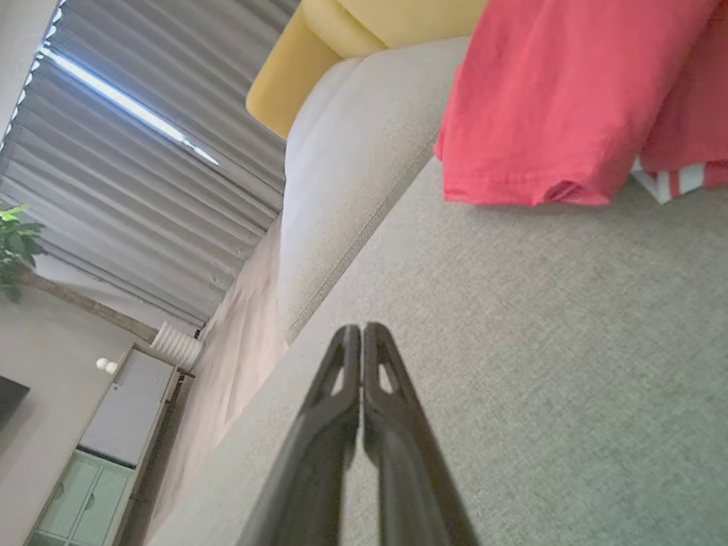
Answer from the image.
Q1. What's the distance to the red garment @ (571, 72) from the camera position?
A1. 0.19 m

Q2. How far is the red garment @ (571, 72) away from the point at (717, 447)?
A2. 0.15 m

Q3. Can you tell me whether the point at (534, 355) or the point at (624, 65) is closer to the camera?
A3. The point at (624, 65)

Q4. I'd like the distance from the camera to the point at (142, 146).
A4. 3.44 m

